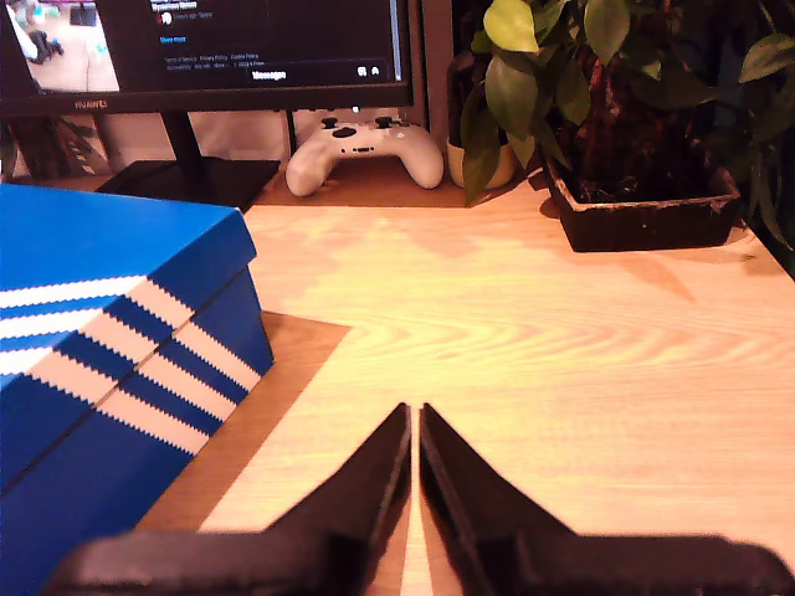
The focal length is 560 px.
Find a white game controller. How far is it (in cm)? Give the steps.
Pixel: (332, 143)
Edges: (291, 158), (438, 149)
Apparent size = √((438 − 291)² + (158 − 149)²) = 147 px
Physical size ≈ 14.9 cm
Depth = focal length × physical size / apparent size = 560 × 14.9 / 147 = 56.8 cm
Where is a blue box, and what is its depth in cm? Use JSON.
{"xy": [133, 342], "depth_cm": 25.2}
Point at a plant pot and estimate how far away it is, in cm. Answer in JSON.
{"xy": [677, 222], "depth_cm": 42.6}
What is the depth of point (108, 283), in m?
0.252
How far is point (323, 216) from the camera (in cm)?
54.0
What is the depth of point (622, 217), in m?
0.424
